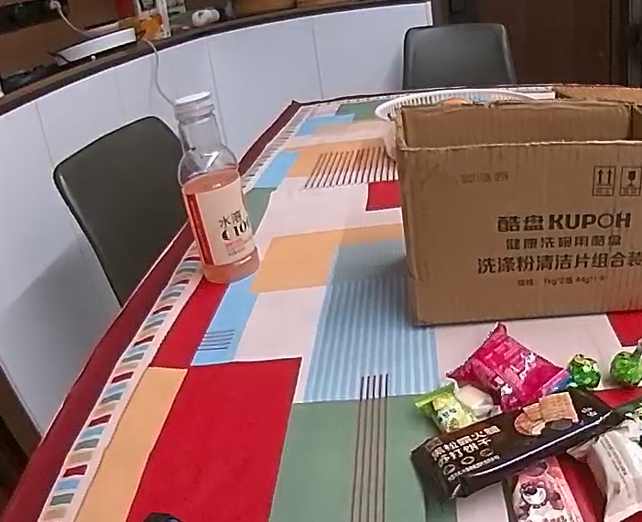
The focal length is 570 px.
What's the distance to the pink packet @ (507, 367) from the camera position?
It's roughly 34.7 cm from the lens.
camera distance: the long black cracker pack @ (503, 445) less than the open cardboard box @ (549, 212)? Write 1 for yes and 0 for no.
1
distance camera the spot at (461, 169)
Looks like 37.8 cm.
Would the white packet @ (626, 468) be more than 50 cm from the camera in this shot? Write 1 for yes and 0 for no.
0
